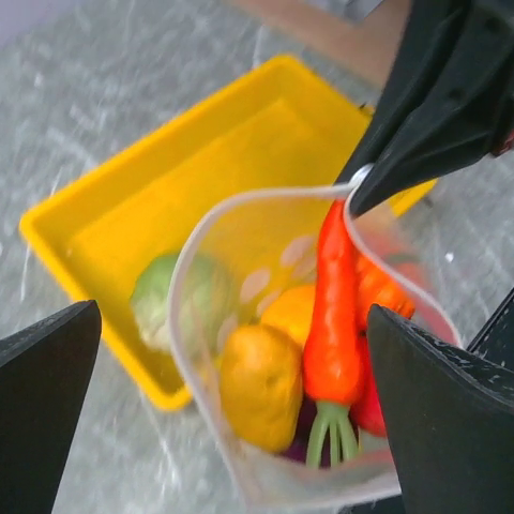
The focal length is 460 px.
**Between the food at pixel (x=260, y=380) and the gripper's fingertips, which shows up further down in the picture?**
the food at pixel (x=260, y=380)

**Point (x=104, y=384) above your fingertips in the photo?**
no

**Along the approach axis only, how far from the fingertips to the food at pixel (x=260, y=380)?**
around 4.6 centimetres

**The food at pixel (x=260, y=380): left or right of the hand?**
right

